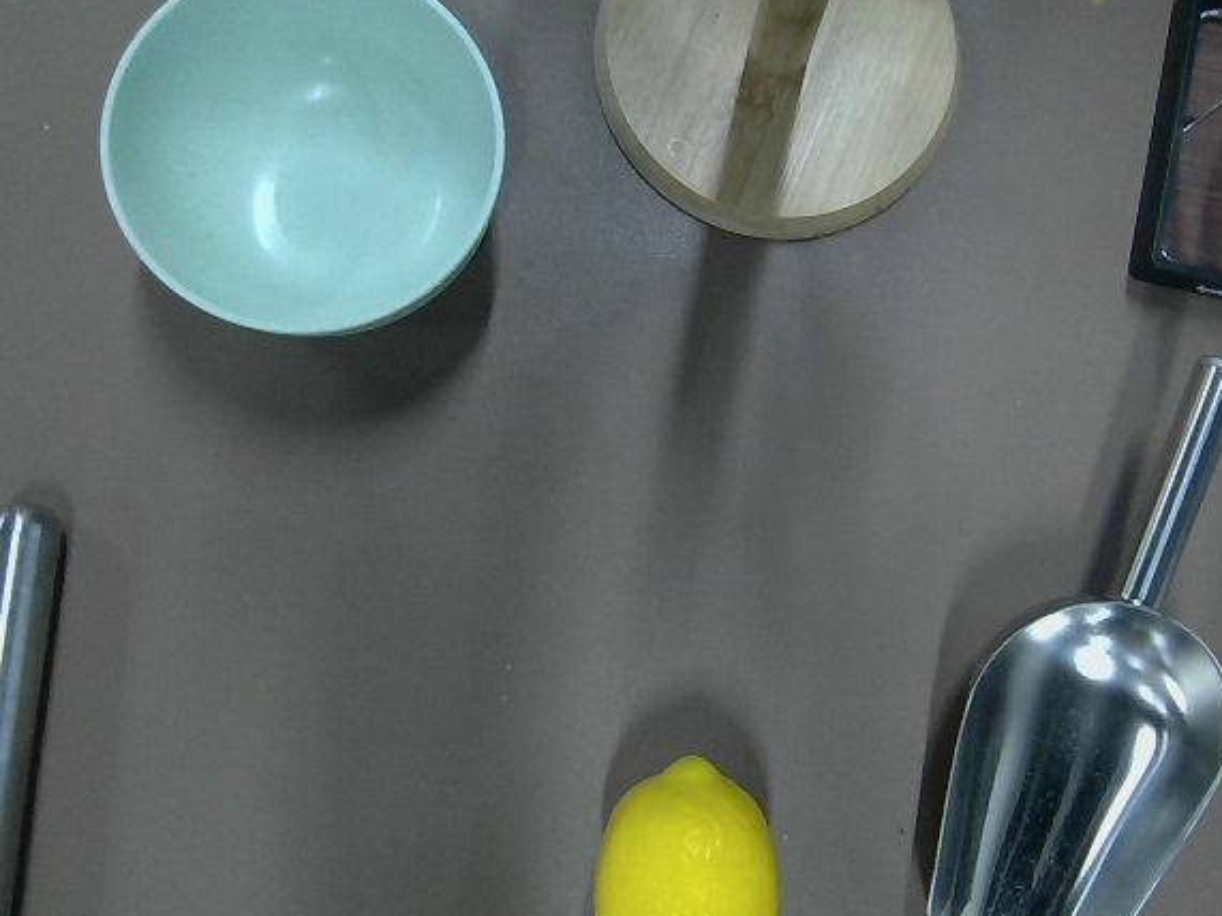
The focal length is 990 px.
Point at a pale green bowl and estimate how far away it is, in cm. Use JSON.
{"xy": [302, 140], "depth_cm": 38.5}
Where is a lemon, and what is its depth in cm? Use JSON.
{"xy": [688, 887], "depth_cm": 32.0}
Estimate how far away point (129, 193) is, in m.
0.335
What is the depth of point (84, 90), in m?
0.388
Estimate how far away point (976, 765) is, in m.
0.370
